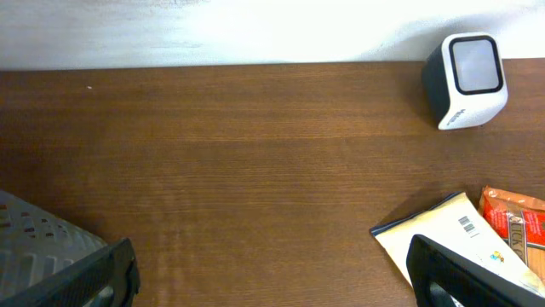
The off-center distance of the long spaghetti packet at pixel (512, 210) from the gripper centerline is 32 centimeters to the right.
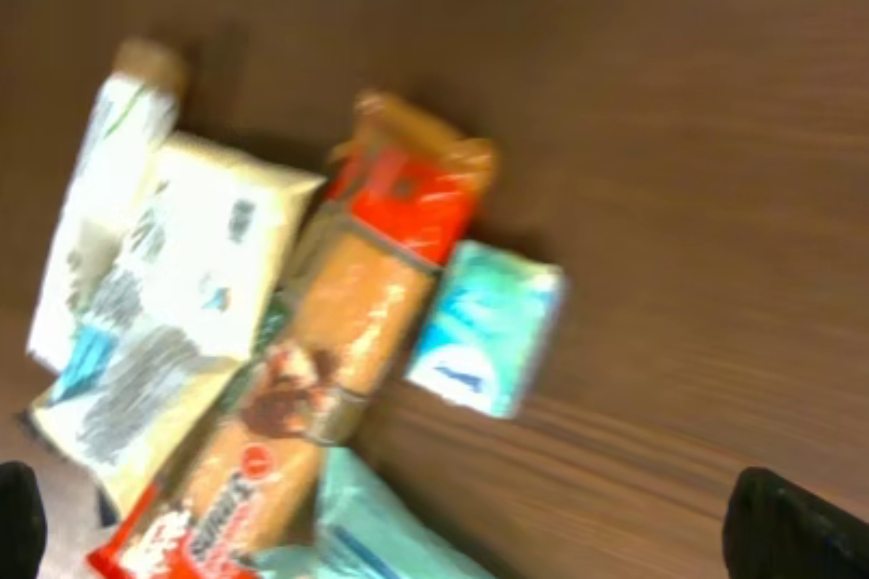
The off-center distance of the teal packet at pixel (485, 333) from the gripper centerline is 5 centimeters to the right.
